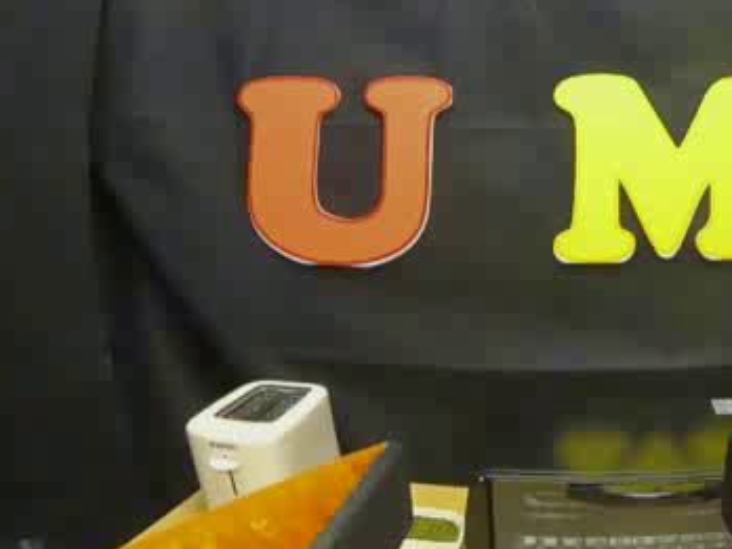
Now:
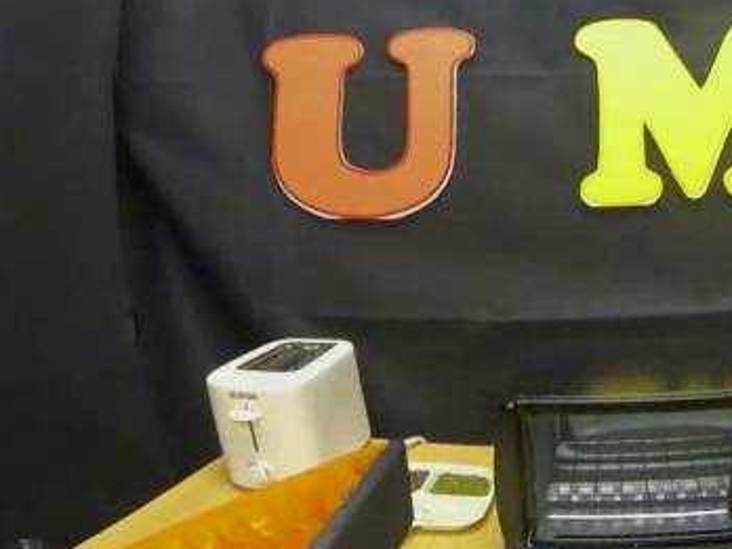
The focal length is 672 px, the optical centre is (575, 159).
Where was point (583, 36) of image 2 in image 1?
[562, 90]
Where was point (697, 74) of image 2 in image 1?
[674, 132]
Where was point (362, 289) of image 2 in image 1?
[336, 334]
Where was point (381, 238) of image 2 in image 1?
[355, 285]
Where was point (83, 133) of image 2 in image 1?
[59, 171]
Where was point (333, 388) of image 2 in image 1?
[309, 437]
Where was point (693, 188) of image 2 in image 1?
[665, 247]
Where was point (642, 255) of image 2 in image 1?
[612, 311]
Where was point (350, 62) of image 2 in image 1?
[326, 107]
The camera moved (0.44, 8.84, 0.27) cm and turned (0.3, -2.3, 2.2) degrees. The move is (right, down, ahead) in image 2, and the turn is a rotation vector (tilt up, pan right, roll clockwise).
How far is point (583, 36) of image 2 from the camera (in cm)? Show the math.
Same point in image 1: (562, 90)
Lens distortion: too large to triangulate
Depth ≈ 89.2 cm
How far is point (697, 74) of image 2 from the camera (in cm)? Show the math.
Same point in image 1: (674, 132)
Lens distortion: too large to triangulate
Depth ≈ 89.1 cm
